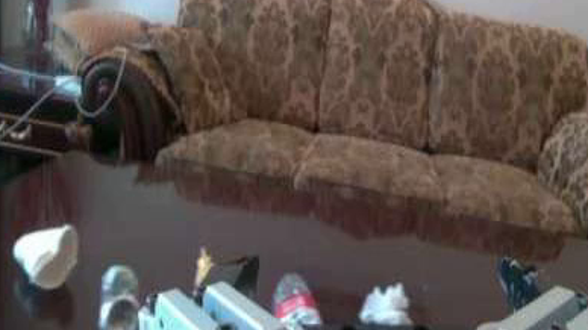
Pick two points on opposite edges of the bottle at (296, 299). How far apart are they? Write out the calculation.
Physical size: about 7.2 cm
Endpoints: (273, 299), (314, 299)
Apparent size = 314 - 273 = 41 px
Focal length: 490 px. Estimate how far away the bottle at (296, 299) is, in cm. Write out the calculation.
Depth = focal length * physical size / apparent size = 490 * 7.2 / 41 = 86.0 cm
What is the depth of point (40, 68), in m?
2.307
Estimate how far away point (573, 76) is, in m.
2.372
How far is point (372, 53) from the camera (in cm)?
244.2
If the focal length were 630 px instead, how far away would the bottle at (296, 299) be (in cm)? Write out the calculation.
Depth = focal length * physical size / apparent size = 630 * 7.2 / 41 = 110.6 cm
